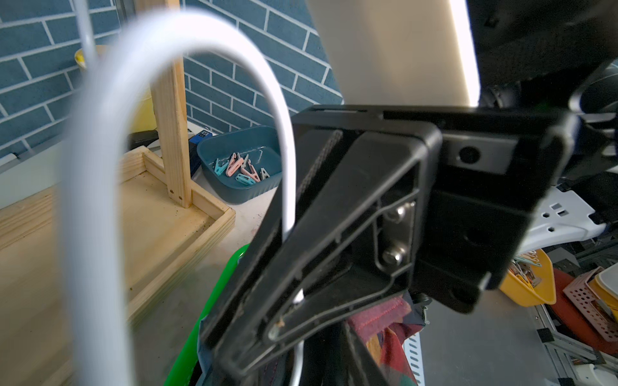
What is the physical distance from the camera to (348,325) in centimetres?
8.2

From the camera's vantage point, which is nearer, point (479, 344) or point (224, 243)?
point (224, 243)

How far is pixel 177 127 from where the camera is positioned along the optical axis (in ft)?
0.997

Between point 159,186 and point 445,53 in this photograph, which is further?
point 159,186

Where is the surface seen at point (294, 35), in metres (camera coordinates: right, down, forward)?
(-0.017, -0.344, 0.463)

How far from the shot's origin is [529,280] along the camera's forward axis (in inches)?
24.99

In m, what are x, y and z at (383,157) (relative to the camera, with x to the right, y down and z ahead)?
(0.025, -0.014, 0.067)

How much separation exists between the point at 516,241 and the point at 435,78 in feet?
0.172

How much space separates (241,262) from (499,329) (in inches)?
28.63

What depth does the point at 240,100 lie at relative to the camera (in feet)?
1.934

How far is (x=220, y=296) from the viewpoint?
7.3 cm

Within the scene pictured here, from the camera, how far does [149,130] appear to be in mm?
459

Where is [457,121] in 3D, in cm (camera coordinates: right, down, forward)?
(4.9, -2.5, 6.8)

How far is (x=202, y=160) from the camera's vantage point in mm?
444

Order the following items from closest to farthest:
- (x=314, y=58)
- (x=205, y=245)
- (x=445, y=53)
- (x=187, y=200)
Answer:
(x=445, y=53)
(x=205, y=245)
(x=187, y=200)
(x=314, y=58)

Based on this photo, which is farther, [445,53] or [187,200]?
[187,200]

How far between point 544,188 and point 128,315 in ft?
1.286

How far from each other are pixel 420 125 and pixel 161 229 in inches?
17.54

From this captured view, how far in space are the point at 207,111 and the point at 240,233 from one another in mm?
392

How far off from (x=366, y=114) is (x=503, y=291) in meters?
0.779

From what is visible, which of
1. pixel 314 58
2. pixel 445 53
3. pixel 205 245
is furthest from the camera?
pixel 314 58

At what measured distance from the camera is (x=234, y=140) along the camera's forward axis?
549 mm

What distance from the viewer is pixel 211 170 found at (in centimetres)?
43.5
